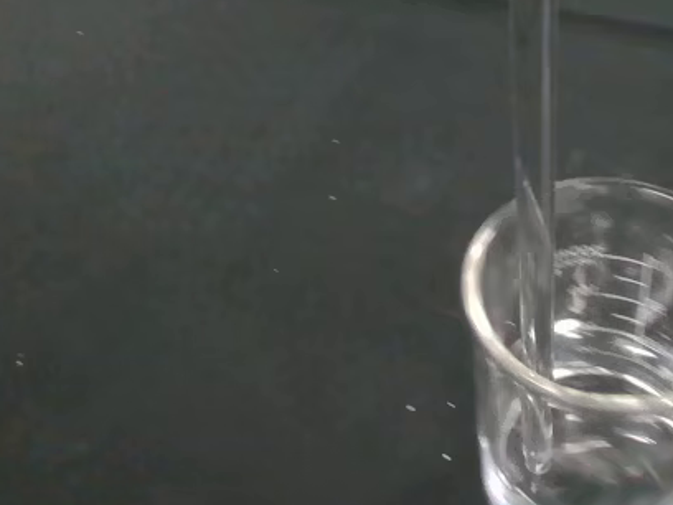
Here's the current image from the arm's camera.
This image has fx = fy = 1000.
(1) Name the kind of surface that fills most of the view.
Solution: A dark grey, speckled surface
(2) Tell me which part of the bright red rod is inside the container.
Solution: The rod is clear rather than red, and its lower end is inside the container.
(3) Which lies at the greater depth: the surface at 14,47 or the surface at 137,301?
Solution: The surface at 14,47
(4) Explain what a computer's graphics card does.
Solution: It processes and renders images so they can be shown on a display.
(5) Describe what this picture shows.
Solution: A clear glass beaker with white markings sits at the right edge of a dark surface, with a transparent rod standing in it.
